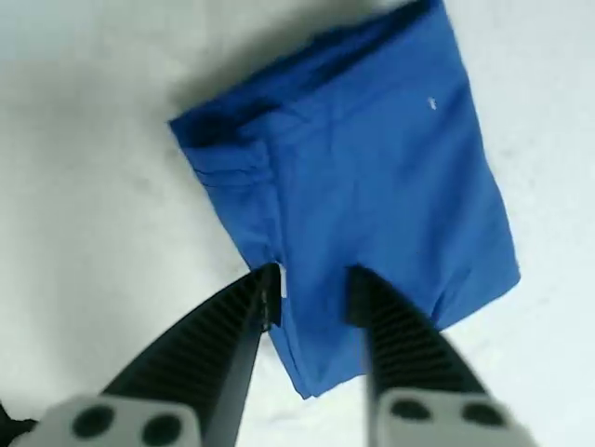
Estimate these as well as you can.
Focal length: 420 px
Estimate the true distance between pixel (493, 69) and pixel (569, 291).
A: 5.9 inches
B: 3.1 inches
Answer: A
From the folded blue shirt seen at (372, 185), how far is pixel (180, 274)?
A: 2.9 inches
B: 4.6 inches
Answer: B
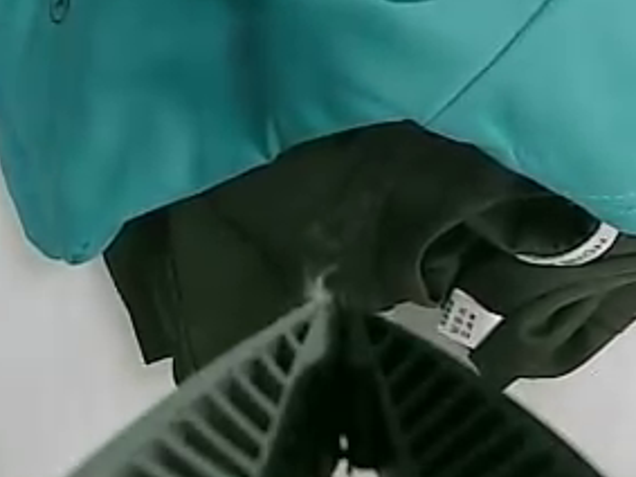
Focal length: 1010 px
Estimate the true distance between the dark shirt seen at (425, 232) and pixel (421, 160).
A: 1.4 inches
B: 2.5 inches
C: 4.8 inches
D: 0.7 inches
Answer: D
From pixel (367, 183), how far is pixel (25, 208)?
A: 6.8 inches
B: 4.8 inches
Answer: B
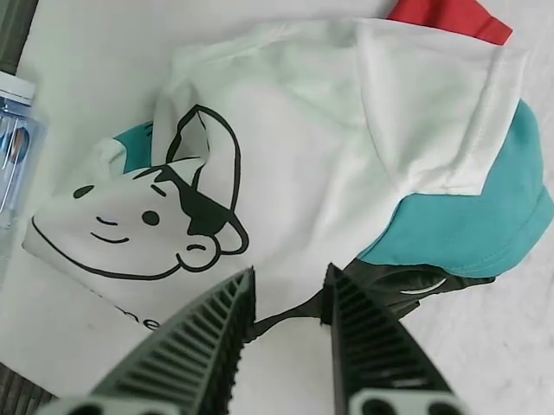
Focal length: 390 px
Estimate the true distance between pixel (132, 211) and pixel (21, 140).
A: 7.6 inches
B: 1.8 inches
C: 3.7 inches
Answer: A
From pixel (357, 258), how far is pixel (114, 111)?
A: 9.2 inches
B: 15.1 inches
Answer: A
